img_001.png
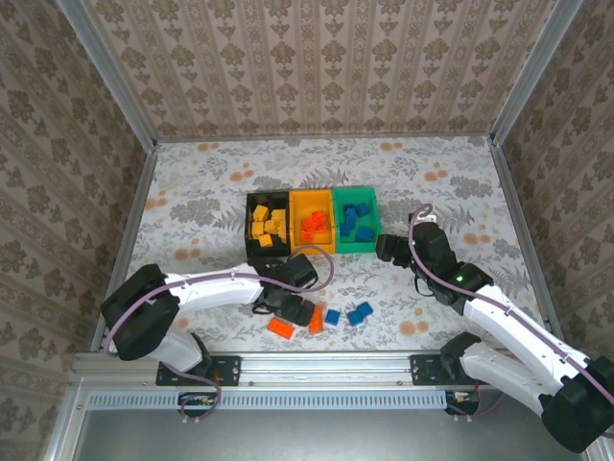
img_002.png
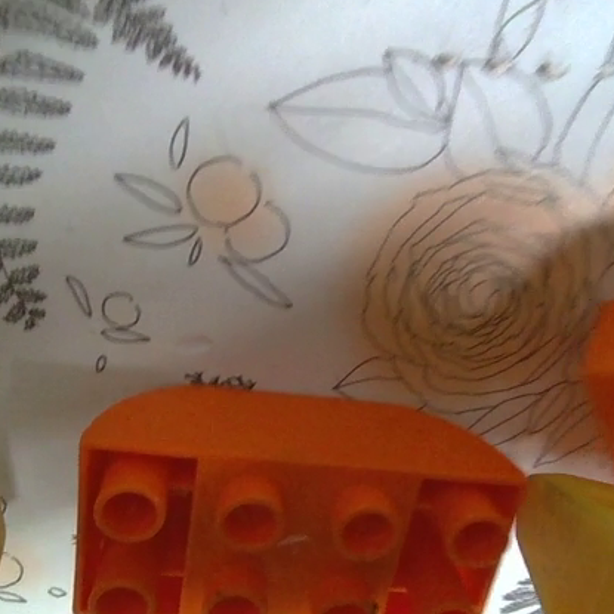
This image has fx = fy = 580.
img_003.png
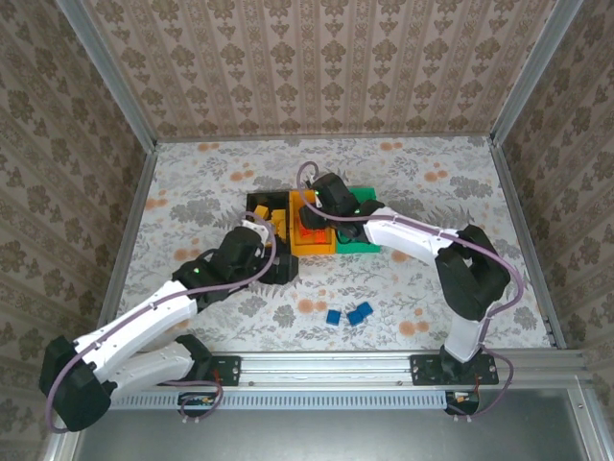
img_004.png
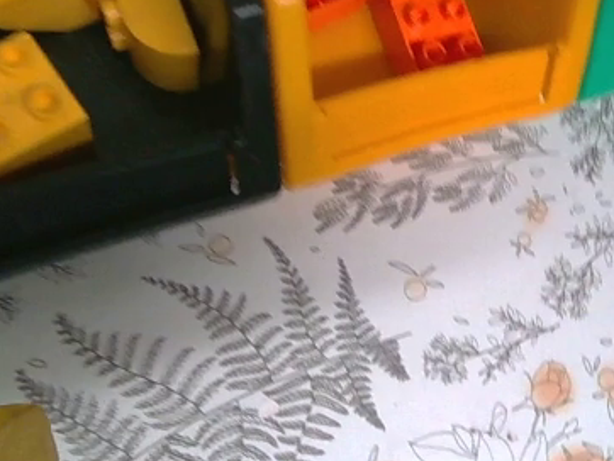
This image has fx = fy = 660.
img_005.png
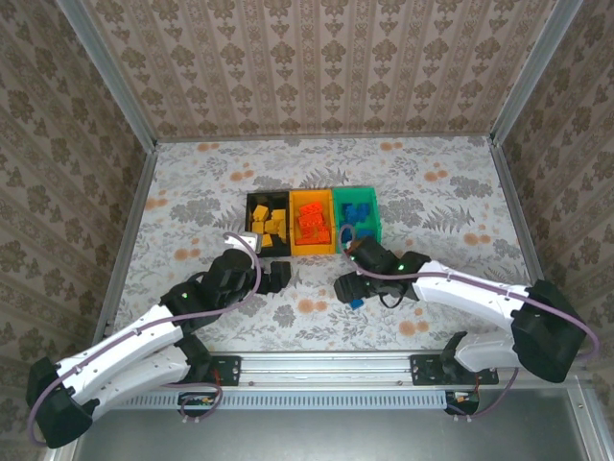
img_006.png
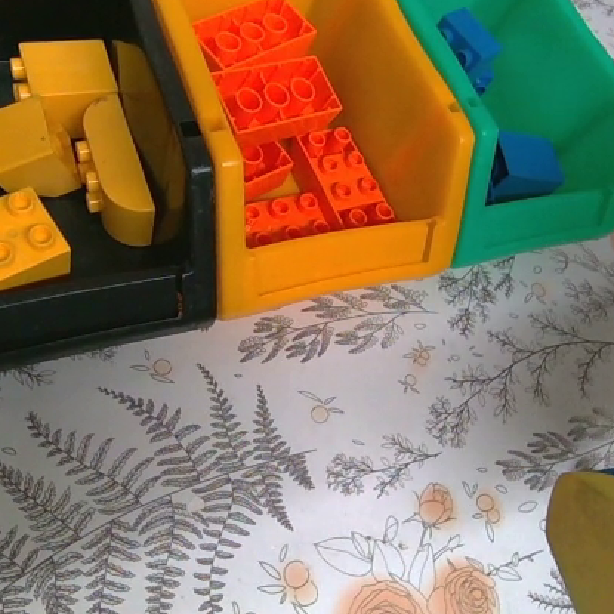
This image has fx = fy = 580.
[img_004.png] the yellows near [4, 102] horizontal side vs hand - left
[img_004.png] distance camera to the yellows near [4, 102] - 7.3 inches
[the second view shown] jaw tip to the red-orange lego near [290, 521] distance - 0.5 inches
